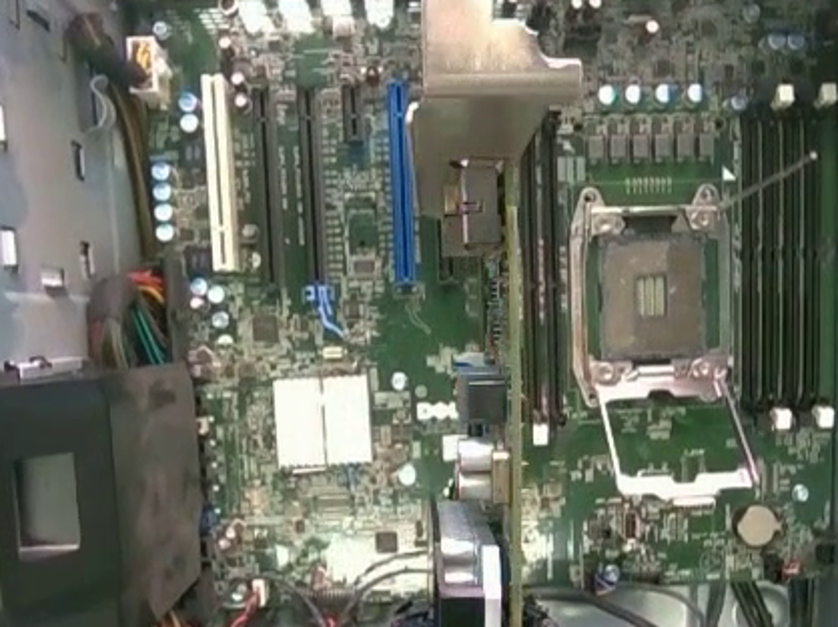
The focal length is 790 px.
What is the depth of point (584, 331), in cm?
37.2
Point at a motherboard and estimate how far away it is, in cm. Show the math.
Pixel: (670, 199)
Edges: (173, 274), (832, 251)
Size in pixels = √((832 − 173)² + (274 − 251)²) = 659 px
Real size ≈ 31.0 cm
Distance from the camera = focal length × real size / size in pixels = 790 × 31.0 / 659 = 37.2 cm
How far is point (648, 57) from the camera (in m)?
0.36
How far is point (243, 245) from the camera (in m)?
0.36
